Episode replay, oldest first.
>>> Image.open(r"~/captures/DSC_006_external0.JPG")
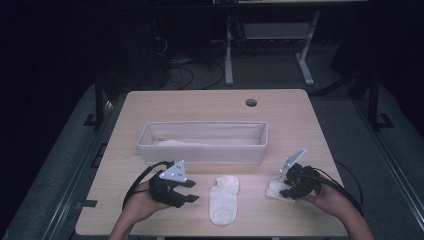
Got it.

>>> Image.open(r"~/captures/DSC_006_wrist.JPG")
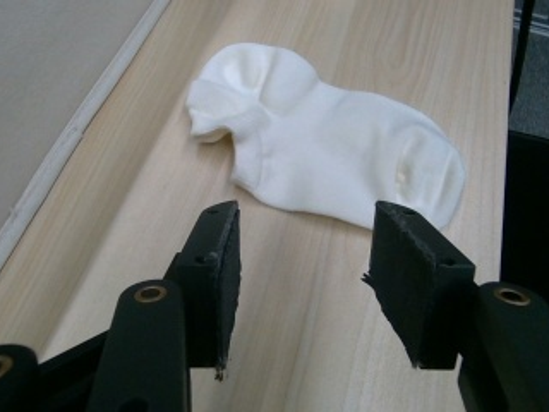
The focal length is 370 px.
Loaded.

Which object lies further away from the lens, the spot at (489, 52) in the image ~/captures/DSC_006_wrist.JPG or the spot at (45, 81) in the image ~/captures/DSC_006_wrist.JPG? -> spot at (489, 52) in the image ~/captures/DSC_006_wrist.JPG
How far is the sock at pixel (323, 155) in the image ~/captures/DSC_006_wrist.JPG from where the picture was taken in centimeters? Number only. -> 19.9
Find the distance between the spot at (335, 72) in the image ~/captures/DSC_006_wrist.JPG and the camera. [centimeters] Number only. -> 22.6
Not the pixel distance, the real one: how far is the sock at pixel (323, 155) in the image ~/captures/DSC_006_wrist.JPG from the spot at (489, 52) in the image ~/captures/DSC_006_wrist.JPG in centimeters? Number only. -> 14.1
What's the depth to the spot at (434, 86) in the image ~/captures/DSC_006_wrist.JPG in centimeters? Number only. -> 22.6
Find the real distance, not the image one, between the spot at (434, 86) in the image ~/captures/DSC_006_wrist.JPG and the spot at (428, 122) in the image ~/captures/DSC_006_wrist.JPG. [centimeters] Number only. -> 3.4
